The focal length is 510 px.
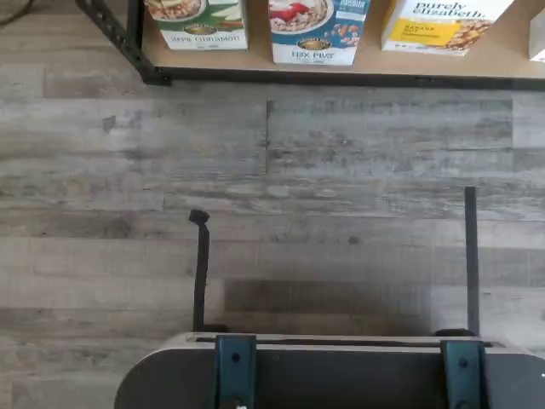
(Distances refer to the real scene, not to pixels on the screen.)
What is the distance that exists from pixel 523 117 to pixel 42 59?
2.799ft

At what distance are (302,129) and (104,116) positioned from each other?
13.89 inches

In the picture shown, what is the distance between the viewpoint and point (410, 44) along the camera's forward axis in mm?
786

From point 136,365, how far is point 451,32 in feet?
1.991

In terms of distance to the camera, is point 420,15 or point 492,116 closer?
point 420,15

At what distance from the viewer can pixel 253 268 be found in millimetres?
890

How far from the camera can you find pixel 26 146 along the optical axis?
0.918 m

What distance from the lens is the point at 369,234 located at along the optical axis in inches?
34.77

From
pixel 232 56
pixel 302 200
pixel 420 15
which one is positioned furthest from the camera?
pixel 302 200

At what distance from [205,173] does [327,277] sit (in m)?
0.279

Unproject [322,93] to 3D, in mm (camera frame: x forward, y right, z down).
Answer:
(901, 75, -211)

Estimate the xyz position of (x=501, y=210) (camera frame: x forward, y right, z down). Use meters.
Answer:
(0.882, 0.378, -0.007)

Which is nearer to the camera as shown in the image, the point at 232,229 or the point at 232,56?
the point at 232,56

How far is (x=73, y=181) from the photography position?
0.912 metres

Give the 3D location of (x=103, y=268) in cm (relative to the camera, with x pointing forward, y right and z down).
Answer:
(90.2, -30.8, 9.6)

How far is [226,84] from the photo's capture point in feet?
2.984

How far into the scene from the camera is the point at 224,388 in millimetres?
539

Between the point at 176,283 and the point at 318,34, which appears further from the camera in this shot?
the point at 176,283

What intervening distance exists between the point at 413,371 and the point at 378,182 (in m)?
0.402

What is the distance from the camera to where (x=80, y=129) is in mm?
916

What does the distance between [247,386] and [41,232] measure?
554 mm

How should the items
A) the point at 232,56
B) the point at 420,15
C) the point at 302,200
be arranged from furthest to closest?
the point at 302,200 → the point at 232,56 → the point at 420,15

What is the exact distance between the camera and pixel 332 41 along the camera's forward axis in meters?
0.732
